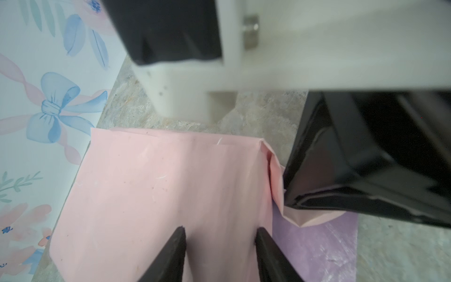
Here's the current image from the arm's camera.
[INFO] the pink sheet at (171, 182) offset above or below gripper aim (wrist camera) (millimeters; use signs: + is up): 12
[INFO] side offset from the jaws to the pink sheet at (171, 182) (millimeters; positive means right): -36
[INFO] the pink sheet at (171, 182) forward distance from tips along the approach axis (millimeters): 32
